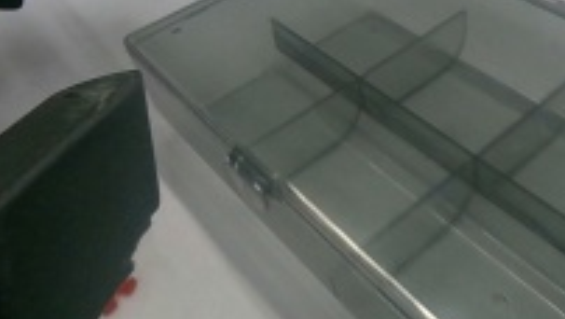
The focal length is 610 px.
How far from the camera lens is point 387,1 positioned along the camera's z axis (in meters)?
0.30

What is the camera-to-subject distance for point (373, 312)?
0.16m

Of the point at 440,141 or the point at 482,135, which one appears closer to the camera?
the point at 440,141

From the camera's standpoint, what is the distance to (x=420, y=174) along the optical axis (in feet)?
0.72

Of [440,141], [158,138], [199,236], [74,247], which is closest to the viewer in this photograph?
[74,247]

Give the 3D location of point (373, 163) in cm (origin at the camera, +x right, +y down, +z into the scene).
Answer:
(3.5, 0.2, 23.0)

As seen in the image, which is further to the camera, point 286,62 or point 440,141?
point 286,62

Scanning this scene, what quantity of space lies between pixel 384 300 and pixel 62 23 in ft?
0.88

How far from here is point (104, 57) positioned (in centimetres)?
31.6

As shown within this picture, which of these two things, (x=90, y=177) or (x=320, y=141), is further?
(x=320, y=141)

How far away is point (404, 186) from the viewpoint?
0.22m

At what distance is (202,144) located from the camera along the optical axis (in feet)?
0.71

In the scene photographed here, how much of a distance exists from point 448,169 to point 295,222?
0.07 meters

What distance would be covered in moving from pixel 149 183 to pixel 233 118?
0.17 metres

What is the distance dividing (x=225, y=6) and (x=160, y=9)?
0.10m

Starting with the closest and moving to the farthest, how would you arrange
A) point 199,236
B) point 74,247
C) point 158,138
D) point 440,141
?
point 74,247 < point 440,141 < point 199,236 < point 158,138

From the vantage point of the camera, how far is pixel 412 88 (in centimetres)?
25.0

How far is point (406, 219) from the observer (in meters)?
0.18

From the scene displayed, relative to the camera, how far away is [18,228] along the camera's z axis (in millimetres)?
68

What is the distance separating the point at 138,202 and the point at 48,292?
2.0 cm

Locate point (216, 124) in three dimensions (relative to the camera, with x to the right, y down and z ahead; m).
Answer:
(-0.019, -0.011, 0.191)

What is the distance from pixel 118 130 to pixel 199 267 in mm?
137

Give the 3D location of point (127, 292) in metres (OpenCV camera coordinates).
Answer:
(-0.050, 0.043, 0.216)
